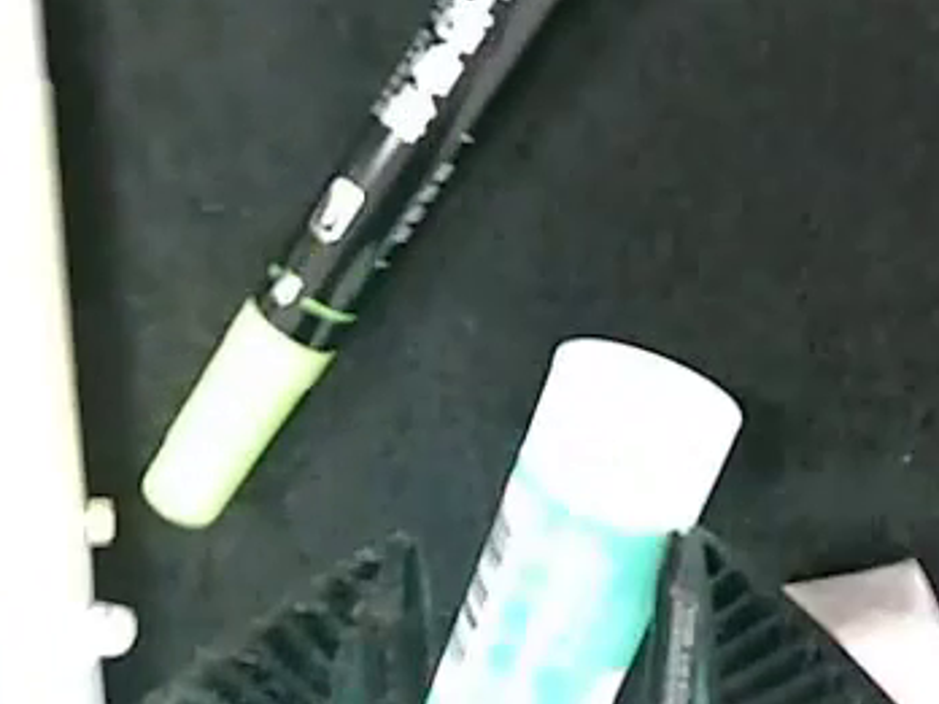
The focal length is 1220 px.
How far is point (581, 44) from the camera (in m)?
0.122
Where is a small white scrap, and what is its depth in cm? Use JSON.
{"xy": [891, 640], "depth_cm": 13.8}
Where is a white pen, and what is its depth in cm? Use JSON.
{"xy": [1, 346], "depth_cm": 12.9}
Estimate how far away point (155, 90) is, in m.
0.125
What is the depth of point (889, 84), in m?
0.122
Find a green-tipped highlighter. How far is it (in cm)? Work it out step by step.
Pixel: (392, 187)
Edge pixels: (373, 102), (457, 160)
Apparent size = sqrt((457 - 373)^2 + (160 - 102)^2) = 102 px
Real size ≈ 1.0 cm
Distance from the camera = focal length * real size / apparent size = 1220 * 1.0 / 102 = 12.0 cm
